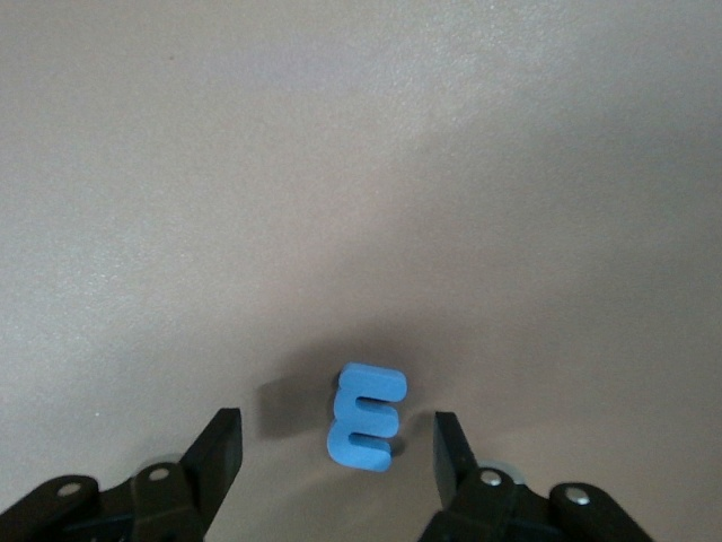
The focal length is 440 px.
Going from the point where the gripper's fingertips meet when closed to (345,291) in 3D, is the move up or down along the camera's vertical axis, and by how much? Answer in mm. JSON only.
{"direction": "up", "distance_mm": 57}

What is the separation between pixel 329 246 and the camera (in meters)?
0.15

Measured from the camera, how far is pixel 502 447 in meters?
0.16

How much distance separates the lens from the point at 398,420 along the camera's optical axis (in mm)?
161

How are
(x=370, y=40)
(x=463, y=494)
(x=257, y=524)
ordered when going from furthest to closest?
(x=257, y=524) → (x=370, y=40) → (x=463, y=494)

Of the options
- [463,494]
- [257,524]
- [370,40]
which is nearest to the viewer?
[463,494]

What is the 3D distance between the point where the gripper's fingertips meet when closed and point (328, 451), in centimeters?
1.1

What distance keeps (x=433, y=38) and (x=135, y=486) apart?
0.15 meters

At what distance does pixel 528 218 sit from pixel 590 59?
55 millimetres

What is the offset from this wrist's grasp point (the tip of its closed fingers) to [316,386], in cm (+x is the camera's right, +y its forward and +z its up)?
(-0.7, -0.5, 2.2)

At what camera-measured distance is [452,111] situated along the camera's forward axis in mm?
145

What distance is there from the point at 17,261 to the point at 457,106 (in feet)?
0.53

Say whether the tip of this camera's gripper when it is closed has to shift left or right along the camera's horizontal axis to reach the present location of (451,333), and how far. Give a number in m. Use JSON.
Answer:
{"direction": "right", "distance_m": 0.041}

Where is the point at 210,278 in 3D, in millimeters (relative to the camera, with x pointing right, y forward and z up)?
(-54, 154, -1)

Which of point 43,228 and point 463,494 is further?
point 43,228

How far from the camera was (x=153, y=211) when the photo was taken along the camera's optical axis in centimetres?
15.1

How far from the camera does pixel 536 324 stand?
6.10 inches

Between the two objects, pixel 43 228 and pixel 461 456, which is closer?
pixel 461 456

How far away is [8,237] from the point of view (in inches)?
6.01

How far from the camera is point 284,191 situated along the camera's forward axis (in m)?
0.15

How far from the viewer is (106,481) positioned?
16.6 centimetres

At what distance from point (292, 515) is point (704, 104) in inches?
8.09

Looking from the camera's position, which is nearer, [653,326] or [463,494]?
[463,494]

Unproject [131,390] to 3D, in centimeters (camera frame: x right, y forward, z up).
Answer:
(-8.6, 16.0, -4.2)

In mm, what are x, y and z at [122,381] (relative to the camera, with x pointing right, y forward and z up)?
(-89, 160, -39)

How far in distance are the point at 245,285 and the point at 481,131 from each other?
9.6 centimetres
